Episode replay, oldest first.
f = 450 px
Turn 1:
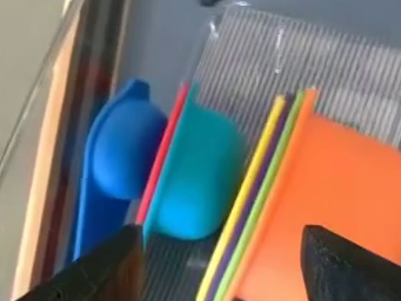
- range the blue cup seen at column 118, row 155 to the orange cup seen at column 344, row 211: 3.8 inches
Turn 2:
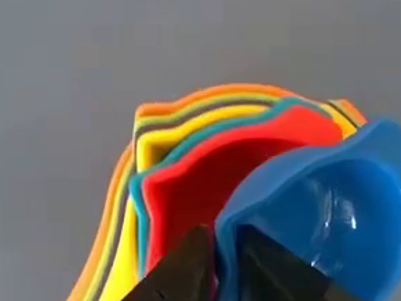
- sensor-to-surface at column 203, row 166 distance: 5.0 inches
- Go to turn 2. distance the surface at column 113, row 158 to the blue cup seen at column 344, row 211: 4.3 inches
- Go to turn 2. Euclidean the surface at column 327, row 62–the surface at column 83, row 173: 4.7 inches
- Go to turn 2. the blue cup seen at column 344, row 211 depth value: 4.9 inches
